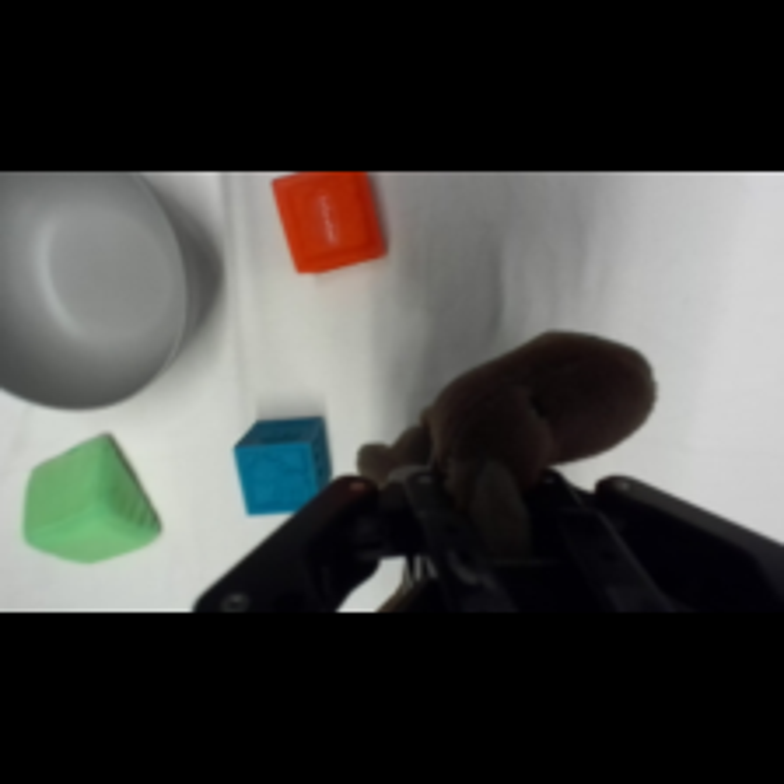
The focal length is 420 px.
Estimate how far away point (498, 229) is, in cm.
29.7
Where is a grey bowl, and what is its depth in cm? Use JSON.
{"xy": [78, 288], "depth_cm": 31.7}
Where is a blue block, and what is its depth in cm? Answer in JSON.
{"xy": [281, 463], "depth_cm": 29.9}
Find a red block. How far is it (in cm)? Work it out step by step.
Position in the image: (330, 218)
Endpoints: (286, 229), (377, 206)
Size in the image = sqrt((377 - 286)^2 + (229 - 206)^2) = 94 px
Actual size: about 5.6 cm
Depth = focal length * actual size / size in the image = 420 * 5.6 / 94 = 25.0 cm
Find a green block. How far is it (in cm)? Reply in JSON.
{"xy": [89, 502], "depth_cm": 32.4}
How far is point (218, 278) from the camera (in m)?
0.31
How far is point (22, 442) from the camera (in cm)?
35.7
